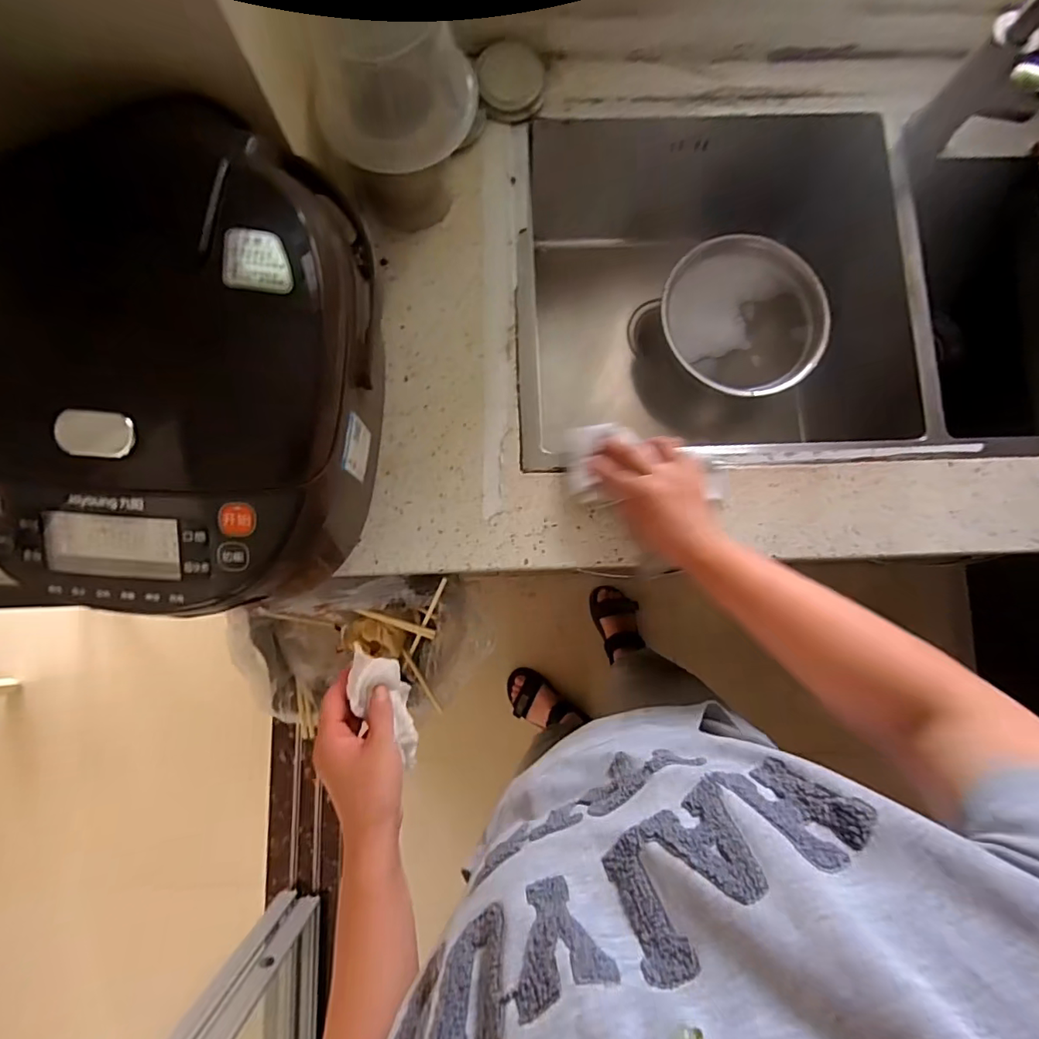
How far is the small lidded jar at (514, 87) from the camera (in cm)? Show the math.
Opposite edges: (510, 40), (511, 123)
Real span ≈ 9.4 cm
Apparent span = √((511 − 510)² + (123 − 40)²) = 83 px
Focal length ≈ 530 px
Depth = focal length × real span ÷ apparent span = 530 × 9.4 ÷ 83 = 60.0 cm
